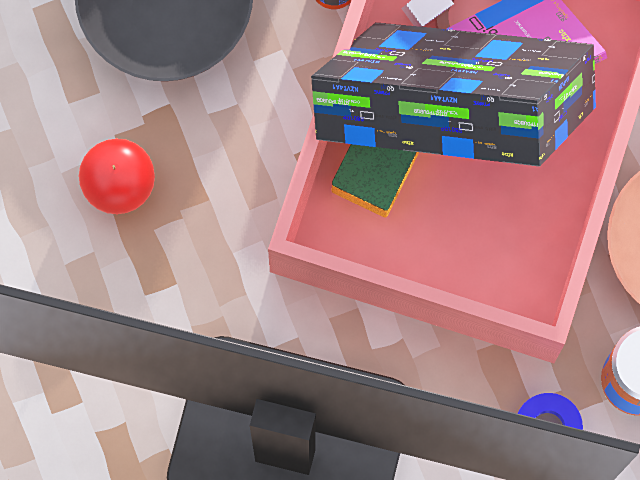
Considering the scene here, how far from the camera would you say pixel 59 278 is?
282.6 centimetres

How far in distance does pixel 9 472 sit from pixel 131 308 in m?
0.204

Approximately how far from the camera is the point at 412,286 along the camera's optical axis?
270.3 cm

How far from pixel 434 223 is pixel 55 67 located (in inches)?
16.52

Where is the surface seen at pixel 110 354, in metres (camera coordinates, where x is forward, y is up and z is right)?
(2.489, -0.102, -0.186)

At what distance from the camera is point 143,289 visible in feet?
9.264

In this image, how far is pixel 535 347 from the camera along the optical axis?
2.758 meters

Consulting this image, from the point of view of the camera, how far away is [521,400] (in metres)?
2.803

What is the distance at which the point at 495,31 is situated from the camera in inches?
111.10

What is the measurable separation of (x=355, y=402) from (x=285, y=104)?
1.785 feet

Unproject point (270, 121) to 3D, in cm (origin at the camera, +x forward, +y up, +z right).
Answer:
(285.9, 12.1, -5.0)

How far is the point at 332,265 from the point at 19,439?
36.7 cm

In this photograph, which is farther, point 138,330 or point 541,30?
point 541,30

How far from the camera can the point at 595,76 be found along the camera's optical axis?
2.866 m

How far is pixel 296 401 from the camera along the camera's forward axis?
248.4cm

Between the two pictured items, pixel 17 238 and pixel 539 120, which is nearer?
pixel 539 120

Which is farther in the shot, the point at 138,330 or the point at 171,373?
the point at 171,373
